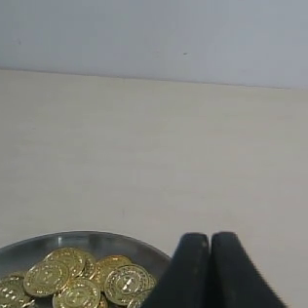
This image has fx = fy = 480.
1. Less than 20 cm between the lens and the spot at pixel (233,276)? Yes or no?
yes
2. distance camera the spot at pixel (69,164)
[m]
0.549 m.
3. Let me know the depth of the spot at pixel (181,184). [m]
Around 0.498 m.
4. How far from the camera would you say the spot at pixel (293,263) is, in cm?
It's about 39.2 cm away.
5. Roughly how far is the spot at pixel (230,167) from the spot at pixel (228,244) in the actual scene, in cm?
Approximately 41.6 cm.
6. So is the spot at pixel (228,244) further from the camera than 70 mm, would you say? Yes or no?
yes
